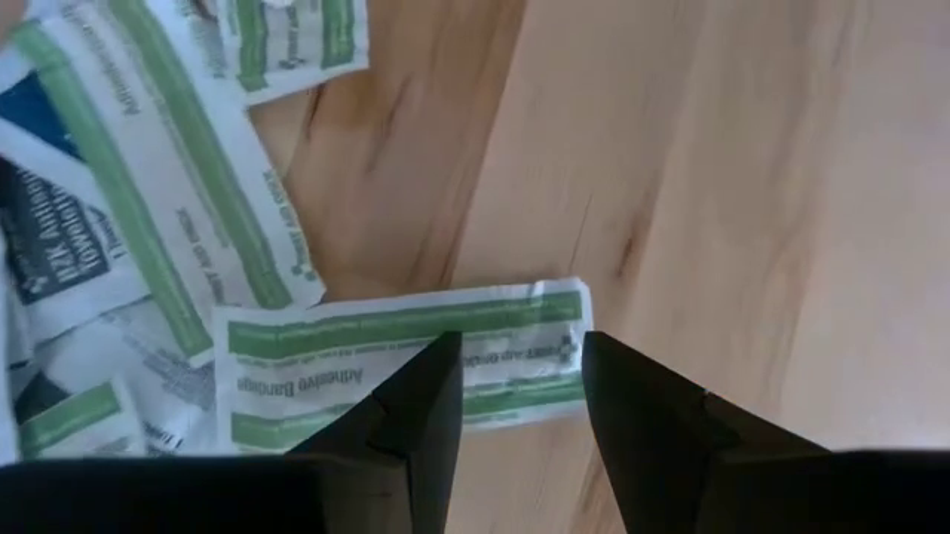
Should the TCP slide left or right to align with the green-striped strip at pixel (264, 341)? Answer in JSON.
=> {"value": "left"}
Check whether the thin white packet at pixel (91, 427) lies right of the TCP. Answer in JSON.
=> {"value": false}
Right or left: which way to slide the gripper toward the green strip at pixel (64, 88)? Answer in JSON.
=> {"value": "left"}
